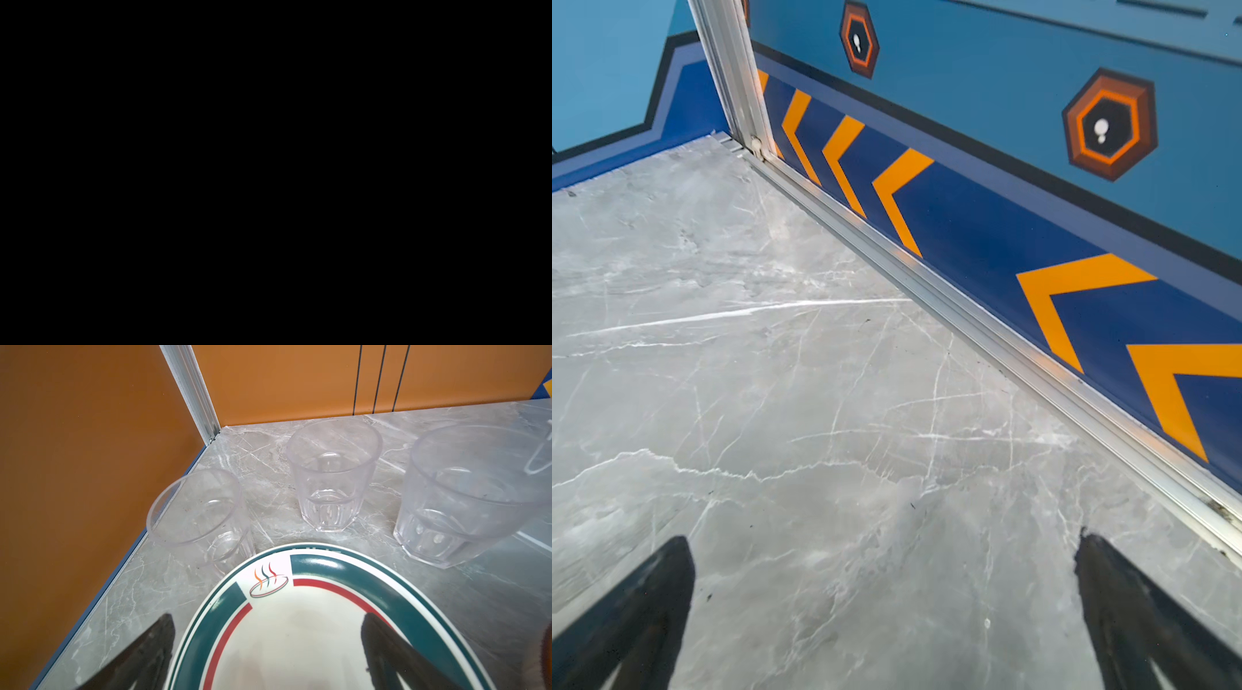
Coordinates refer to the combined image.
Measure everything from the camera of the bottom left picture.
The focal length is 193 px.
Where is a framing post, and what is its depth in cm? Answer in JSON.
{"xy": [191, 390], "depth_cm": 41.8}
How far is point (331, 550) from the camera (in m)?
0.174
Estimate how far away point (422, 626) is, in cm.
12.4
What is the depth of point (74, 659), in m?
0.195
